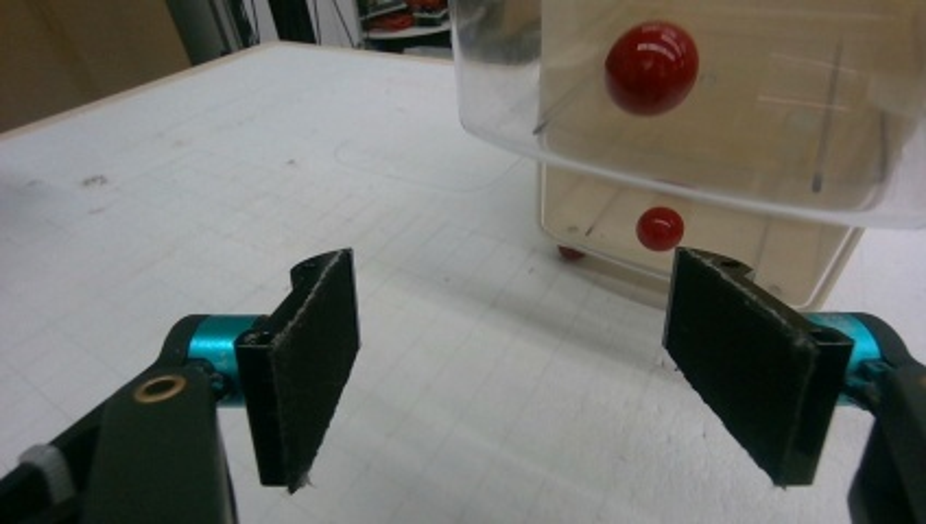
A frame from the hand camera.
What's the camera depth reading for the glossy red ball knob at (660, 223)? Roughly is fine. 18 cm
